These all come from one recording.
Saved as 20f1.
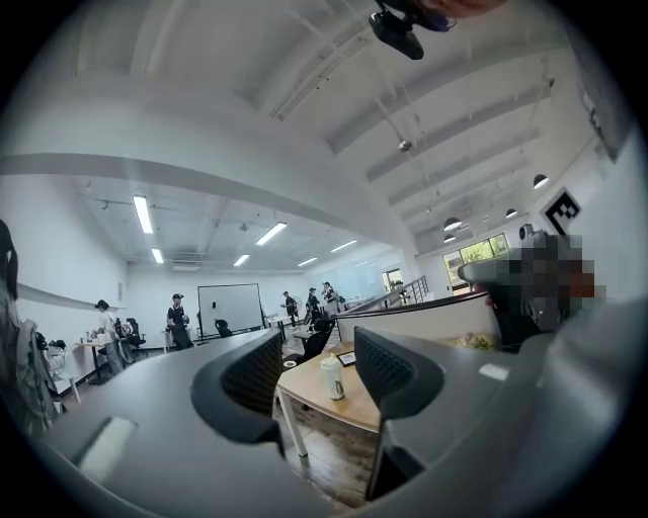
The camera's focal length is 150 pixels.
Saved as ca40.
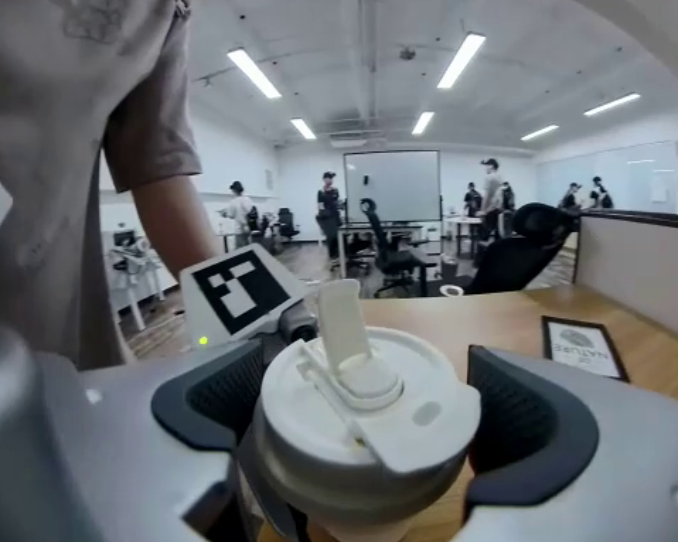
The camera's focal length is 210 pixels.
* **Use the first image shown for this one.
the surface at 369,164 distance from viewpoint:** 3.14 meters
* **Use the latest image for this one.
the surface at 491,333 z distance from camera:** 0.38 meters
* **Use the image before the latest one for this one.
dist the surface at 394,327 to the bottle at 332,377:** 0.76 meters
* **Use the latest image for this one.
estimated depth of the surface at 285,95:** 3.45 meters
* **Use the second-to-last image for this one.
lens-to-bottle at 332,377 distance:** 0.56 meters
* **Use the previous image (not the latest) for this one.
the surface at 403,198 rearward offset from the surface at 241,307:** 1.50 meters
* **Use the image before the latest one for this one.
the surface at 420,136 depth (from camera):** 2.37 meters
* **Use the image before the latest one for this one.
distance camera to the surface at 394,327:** 1.09 meters
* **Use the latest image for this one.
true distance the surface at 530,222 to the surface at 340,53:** 3.67 meters
